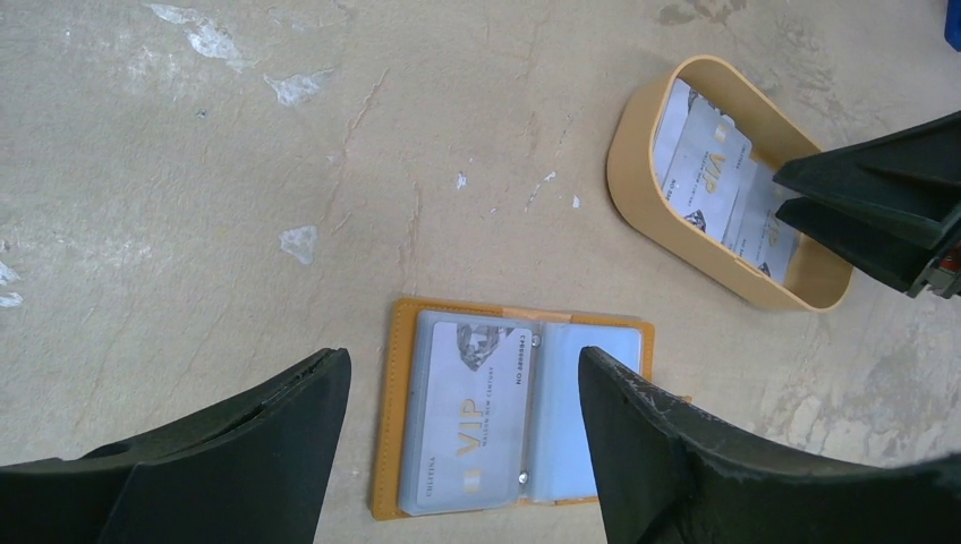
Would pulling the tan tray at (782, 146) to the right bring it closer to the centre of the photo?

no

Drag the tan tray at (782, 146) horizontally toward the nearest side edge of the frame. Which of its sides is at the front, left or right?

right

